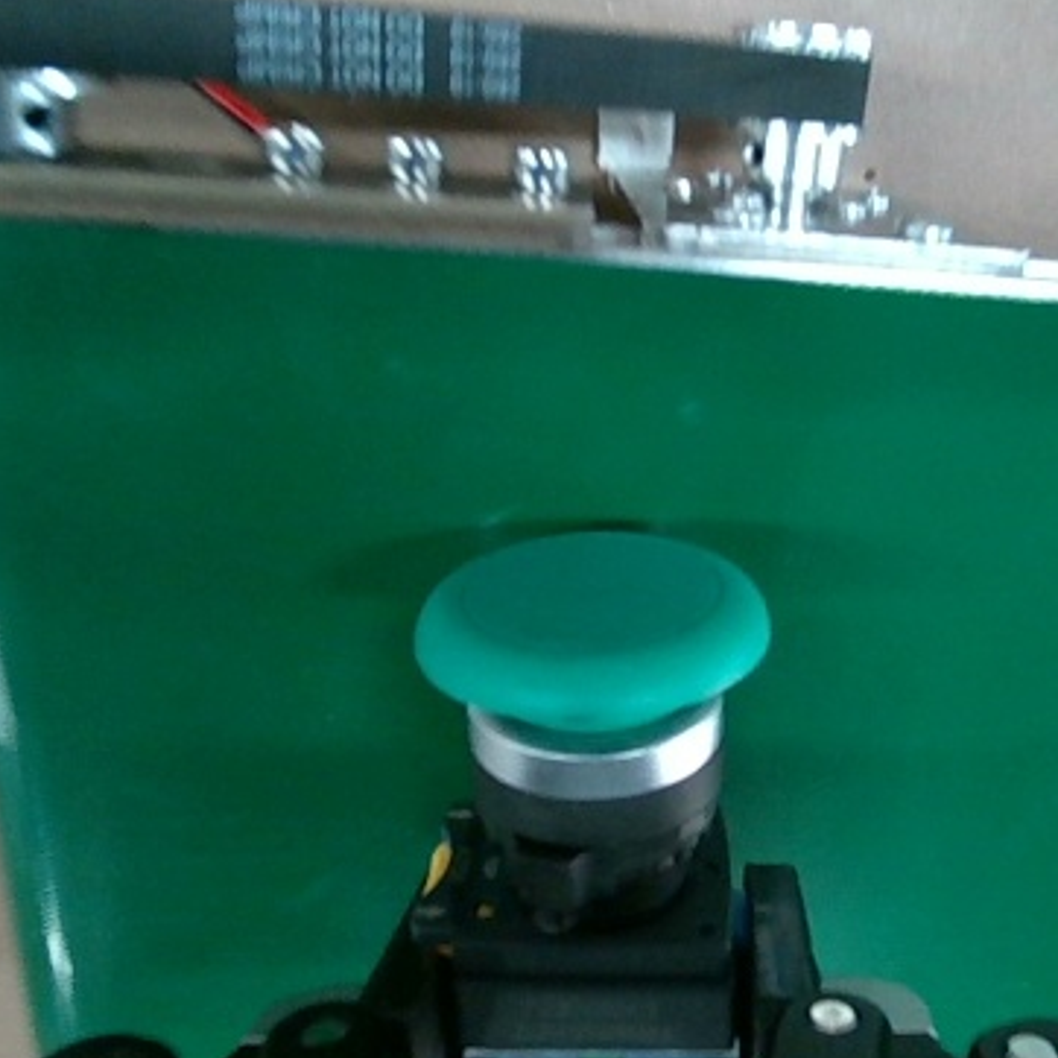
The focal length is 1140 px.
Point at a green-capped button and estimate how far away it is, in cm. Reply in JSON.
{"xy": [591, 635], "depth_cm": 12.7}
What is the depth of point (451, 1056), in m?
0.140
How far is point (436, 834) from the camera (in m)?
0.160
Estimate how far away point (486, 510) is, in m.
0.142
